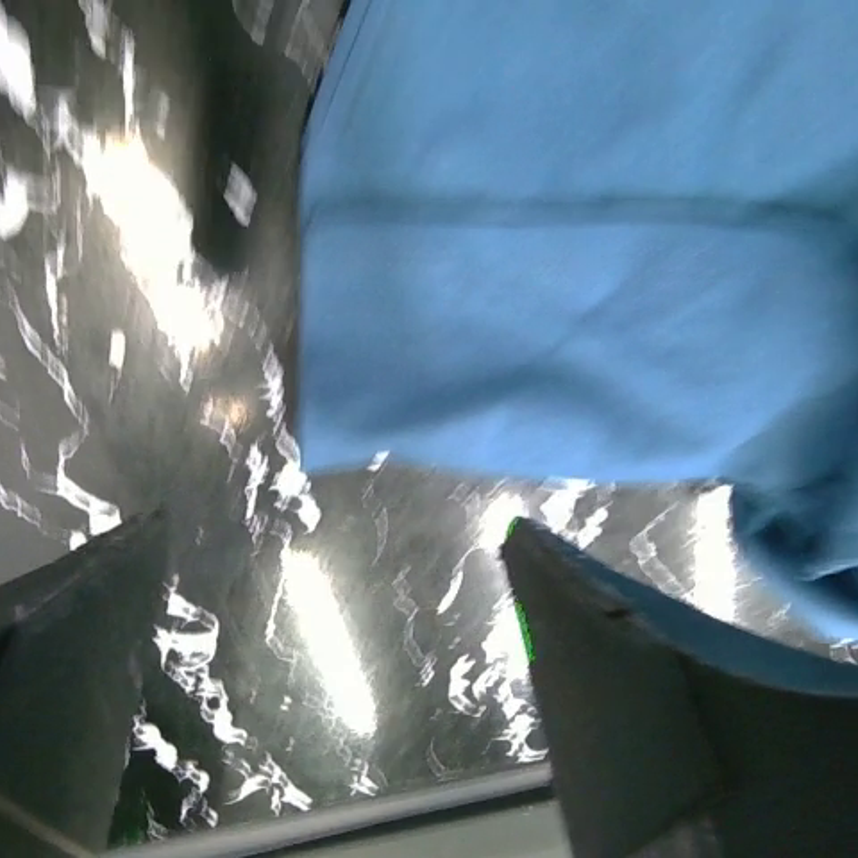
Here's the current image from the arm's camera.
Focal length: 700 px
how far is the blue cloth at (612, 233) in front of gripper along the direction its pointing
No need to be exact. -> 8 centimeters.
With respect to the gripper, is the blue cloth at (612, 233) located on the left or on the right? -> Right.
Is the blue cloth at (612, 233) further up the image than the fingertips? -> Yes.
